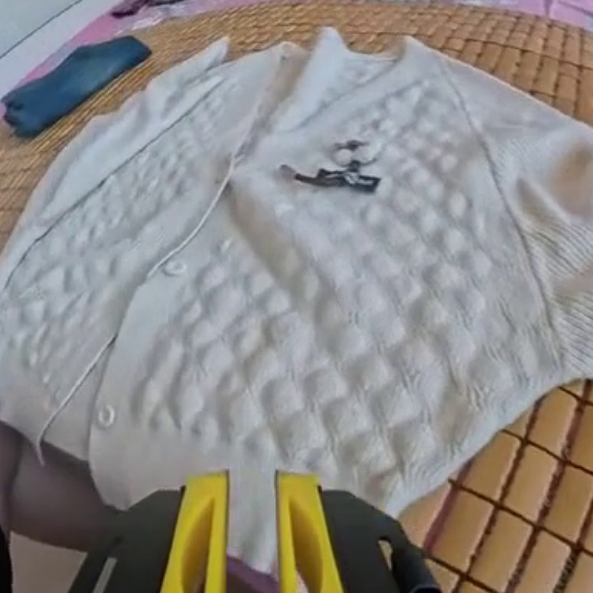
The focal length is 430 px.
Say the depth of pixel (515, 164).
0.322 m
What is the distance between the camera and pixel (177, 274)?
0.307 m
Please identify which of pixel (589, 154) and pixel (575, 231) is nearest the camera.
pixel (575, 231)
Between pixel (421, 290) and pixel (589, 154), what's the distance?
0.220 m
